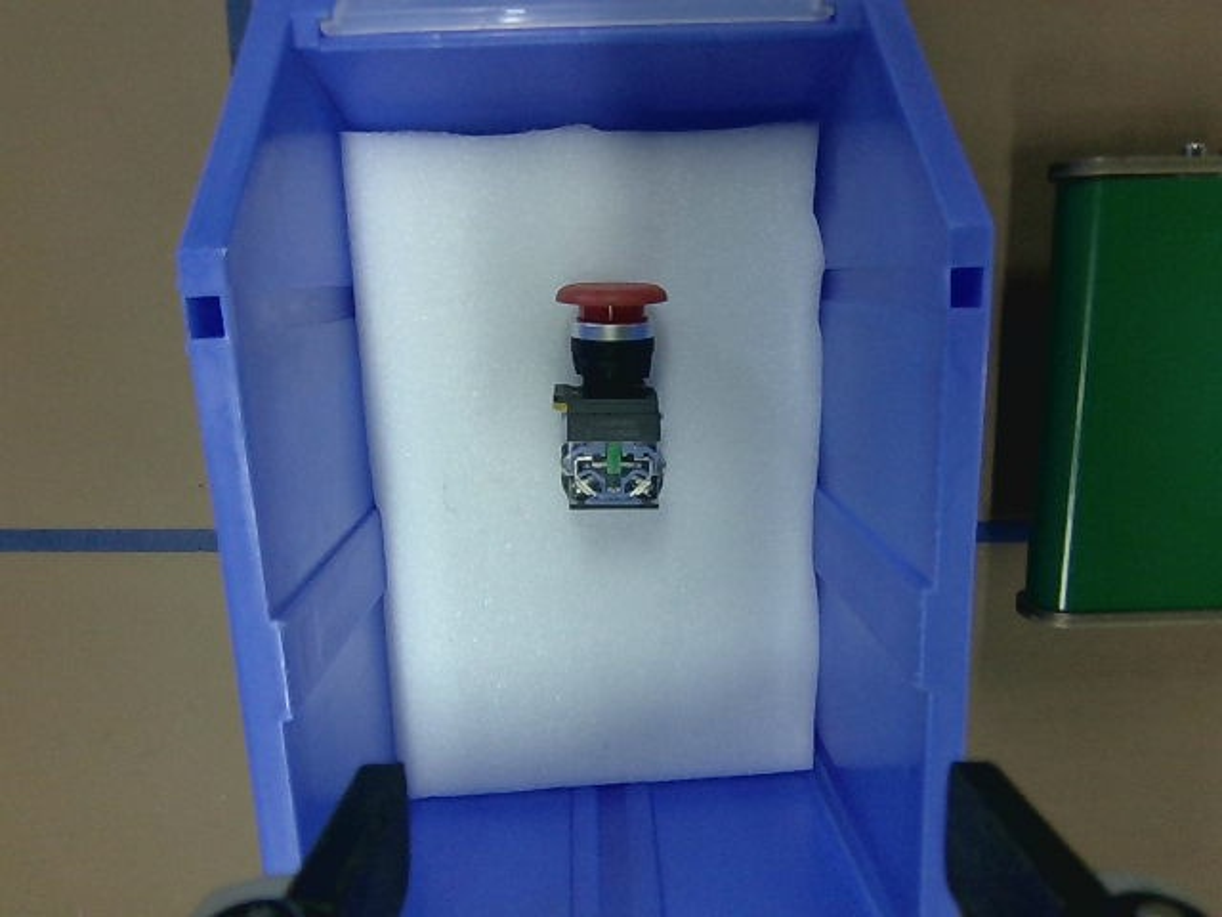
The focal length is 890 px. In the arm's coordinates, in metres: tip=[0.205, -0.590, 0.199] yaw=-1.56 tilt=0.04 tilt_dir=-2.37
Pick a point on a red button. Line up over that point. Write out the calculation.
Red button: pixel (604, 304)
Where the gripper would land: (638, 542)
Error right in the image: about -0.011 m
Error up in the image: about 0.090 m
Image right, in the arm's axes = (cos(yaw), sin(yaw)) = (cos(-1.56), sin(-1.56)) = (0.011, -1.000)
Image up, in the arm's axes = (-sin(yaw), cos(yaw)) = (1.000, 0.011)
Move = error right * image right + error up * image up = -0.011 * (0.011, -1.000) + 0.090 * (1.000, 0.011) = (0.090, 0.012) m
New position = tip + move = (0.205, -0.590) + (0.090, 0.012) = (0.295, -0.578) m
Length of the move = sqrt(0.090^2 + 0.012^2) = 0.091 m
Lined up before the move (within 0.02 m)? 0.091 >= 0.02, so no
